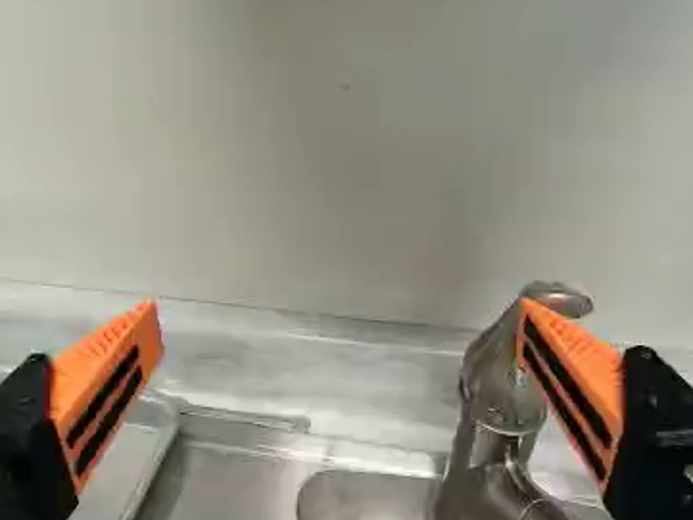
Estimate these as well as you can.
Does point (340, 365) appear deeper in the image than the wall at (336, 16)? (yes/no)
Yes.
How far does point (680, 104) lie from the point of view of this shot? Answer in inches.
9.8 inches.
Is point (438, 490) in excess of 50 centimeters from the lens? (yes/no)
No.
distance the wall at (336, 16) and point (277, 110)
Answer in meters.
0.071 meters.
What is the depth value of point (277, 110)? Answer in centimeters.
28.8 centimeters.
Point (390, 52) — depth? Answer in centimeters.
25.5 centimeters.
